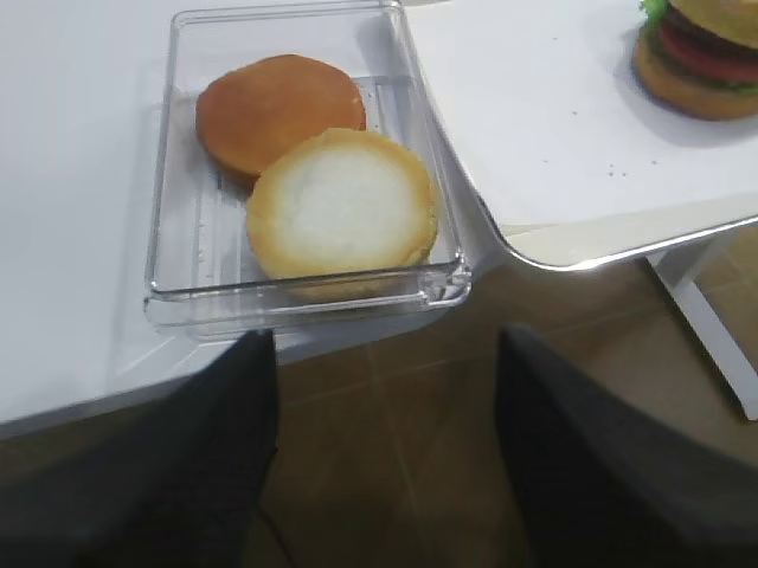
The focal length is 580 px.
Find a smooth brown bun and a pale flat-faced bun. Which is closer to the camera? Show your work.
Smooth brown bun: pixel (275, 103), depth: about 33.3 cm
Pale flat-faced bun: pixel (346, 204), depth: about 27.9 cm
Depths: 27.9 < 33.3
Closer to the camera: pale flat-faced bun
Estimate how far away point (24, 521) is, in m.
0.054
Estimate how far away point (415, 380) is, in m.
1.135
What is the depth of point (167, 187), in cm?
33.0
